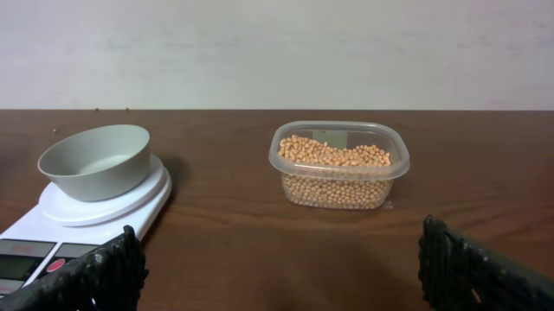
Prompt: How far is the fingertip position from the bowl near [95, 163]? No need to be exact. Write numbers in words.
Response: thirty-seven centimetres

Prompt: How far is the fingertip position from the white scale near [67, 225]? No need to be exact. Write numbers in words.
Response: thirty-one centimetres

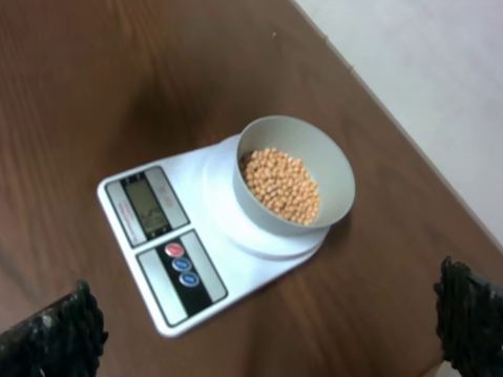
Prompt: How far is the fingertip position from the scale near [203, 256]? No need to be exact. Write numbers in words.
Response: twenty-one centimetres

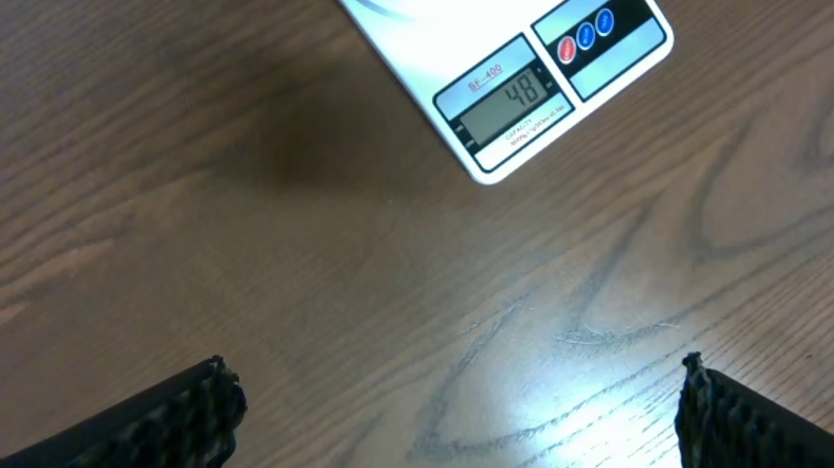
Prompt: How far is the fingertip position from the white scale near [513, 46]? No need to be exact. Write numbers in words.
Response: twenty-three centimetres

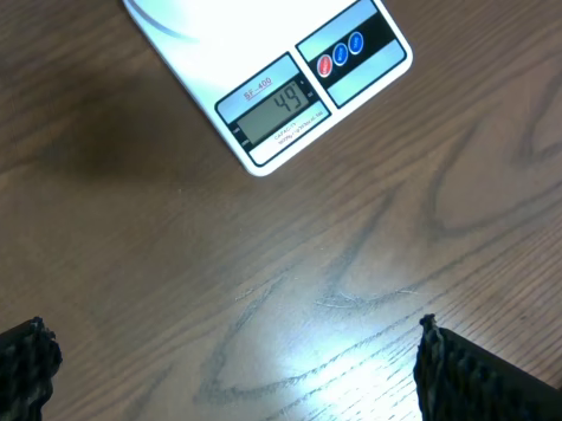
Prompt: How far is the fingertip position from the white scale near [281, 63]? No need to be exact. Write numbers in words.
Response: twenty-three centimetres

